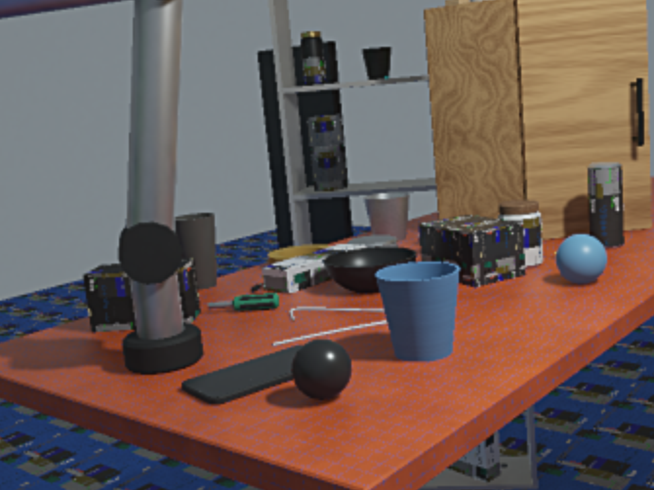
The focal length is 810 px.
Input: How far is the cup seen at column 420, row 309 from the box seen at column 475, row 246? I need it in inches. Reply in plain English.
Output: Looks like 12.4 inches.
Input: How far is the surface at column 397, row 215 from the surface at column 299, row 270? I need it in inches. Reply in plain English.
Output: Looks like 13.8 inches.
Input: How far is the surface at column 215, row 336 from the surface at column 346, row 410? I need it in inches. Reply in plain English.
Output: Looks like 12.5 inches.
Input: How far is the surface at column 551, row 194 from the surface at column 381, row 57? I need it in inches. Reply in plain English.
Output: Looks like 38.5 inches.
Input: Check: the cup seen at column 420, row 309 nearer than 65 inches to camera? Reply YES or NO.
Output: YES
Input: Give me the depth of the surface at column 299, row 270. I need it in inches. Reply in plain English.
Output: About 47.0 inches from the camera.
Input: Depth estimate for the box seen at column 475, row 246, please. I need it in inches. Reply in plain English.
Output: About 43.4 inches from the camera.
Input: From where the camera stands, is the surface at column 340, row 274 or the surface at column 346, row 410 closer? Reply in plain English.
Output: The surface at column 346, row 410, by the look of it.
